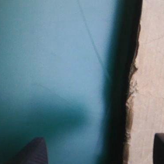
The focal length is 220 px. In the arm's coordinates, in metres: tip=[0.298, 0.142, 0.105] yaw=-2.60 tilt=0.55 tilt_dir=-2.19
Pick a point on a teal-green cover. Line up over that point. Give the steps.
Teal-green cover: at (24, 65)
Spot straight below the gripper: (75, 133)
Error right in the picture ~ -0.031 m
Error up in the picture ~ 0.048 m
Picture right, in the arm's axes = (cos(yaw), sin(yaw)) = (cos(-2.60), sin(-2.60)) = (-0.857, -0.516)
Picture up, in the arm's axes = (-sin(yaw), cos(yaw)) = (0.516, -0.857)
Move = error right * picture right + error up * picture up = -0.031 * (-0.857, -0.516) + 0.048 * (0.516, -0.857) = (0.051, -0.025) m
Target = tip + move = (0.298, 0.142) + (0.051, -0.025) = (0.349, 0.117) m
Distance to move = sqrt(0.051**2 + (-0.025)**2) = 0.057 m
Already lined up (within 0.02 m)? 0.057 >= 0.02, so no
